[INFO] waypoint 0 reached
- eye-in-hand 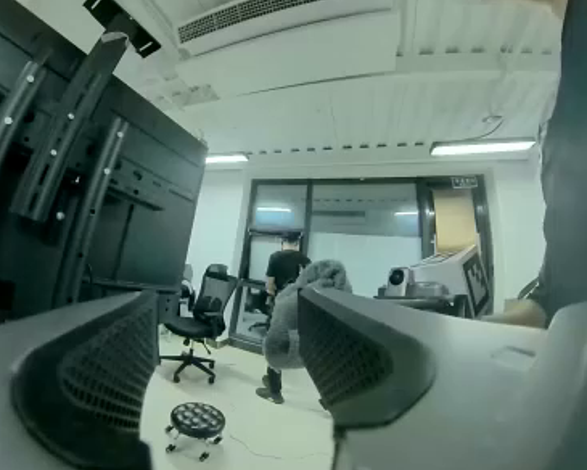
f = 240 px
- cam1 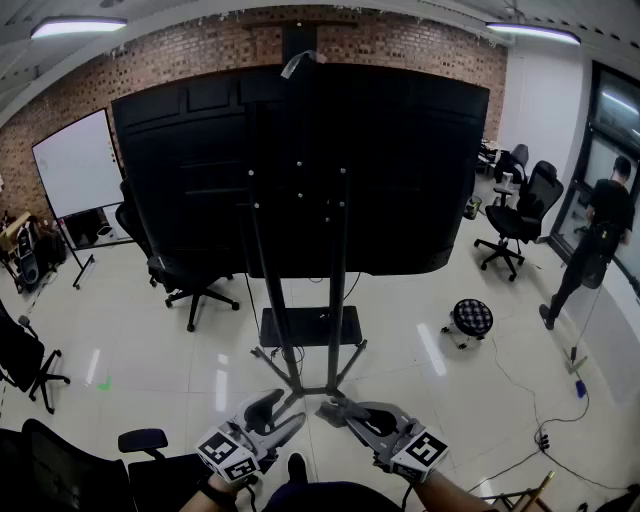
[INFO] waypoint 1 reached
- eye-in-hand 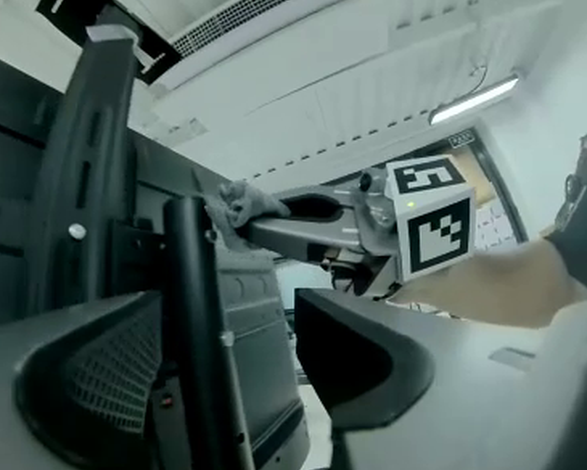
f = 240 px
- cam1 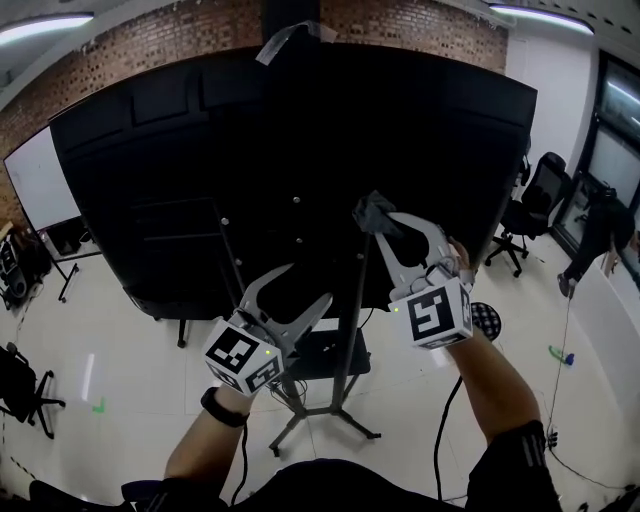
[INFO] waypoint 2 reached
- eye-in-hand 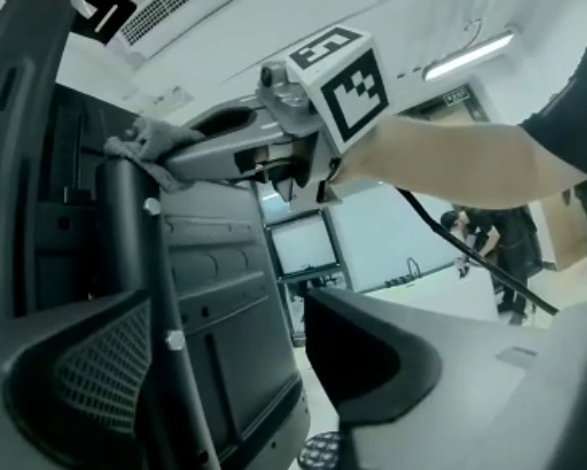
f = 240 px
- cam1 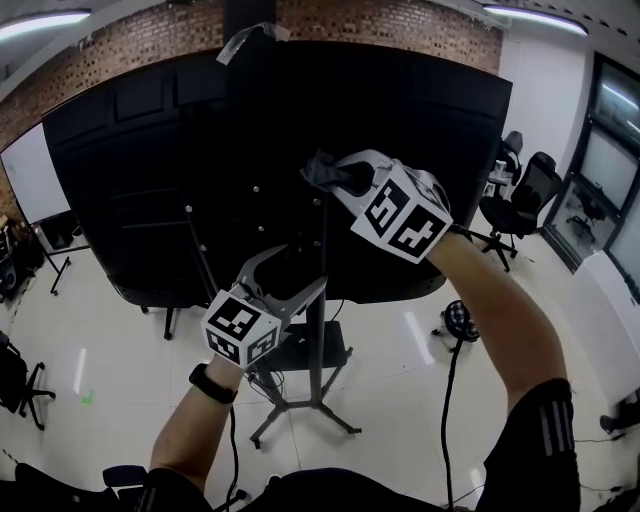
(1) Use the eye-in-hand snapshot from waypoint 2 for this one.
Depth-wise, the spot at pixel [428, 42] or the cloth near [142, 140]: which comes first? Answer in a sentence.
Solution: Of the spot at pixel [428, 42] and the cloth near [142, 140], the one in front from the camera's view is the cloth near [142, 140].
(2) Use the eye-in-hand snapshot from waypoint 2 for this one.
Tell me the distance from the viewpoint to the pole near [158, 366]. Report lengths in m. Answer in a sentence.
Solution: In camera coordinates, the pole near [158, 366] has a depth of 0.14 m.
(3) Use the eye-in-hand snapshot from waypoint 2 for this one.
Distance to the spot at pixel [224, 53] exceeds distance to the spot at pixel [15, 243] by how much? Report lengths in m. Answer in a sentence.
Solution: The distance from the camera to the spot at pixel [224, 53] minus the distance to the spot at pixel [15, 243] comes out to 1.09 m.
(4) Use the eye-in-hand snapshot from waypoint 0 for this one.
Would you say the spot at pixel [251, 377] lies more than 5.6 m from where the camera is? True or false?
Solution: False
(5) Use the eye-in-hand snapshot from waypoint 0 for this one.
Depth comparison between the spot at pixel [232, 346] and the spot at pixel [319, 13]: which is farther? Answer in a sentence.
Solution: Of the spot at pixel [232, 346] and the spot at pixel [319, 13], the one farther from the camera is the spot at pixel [232, 346].
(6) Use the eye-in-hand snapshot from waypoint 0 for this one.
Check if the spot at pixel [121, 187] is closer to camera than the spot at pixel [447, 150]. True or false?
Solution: True
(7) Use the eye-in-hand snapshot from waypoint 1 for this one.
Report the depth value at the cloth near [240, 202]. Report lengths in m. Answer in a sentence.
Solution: Looking through the camera, the cloth near [240, 202] is about 0.20 m away.
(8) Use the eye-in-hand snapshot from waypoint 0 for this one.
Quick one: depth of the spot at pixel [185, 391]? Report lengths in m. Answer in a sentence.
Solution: The estimated depth of the spot at pixel [185, 391] from the camera is 1.98 m.
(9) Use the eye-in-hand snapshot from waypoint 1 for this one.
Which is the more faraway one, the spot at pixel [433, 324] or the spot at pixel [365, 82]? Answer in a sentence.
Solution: Between the spot at pixel [365, 82] and the spot at pixel [433, 324], the one that lies farther from the camera is the spot at pixel [365, 82].
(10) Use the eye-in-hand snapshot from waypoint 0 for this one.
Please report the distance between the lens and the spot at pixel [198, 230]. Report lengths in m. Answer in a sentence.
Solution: The distance from the camera to the spot at pixel [198, 230] is 3.90 m.
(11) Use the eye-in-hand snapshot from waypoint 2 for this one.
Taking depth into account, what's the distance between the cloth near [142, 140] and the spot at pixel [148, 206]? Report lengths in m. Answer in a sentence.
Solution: The distance from the cloth near [142, 140] to the spot at pixel [148, 206] is 0.05 m.
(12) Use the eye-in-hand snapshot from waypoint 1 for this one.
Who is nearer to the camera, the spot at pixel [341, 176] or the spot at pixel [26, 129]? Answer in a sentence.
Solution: Measured from the camera, the closer of the spot at pixel [341, 176] and the spot at pixel [26, 129] is the spot at pixel [26, 129].
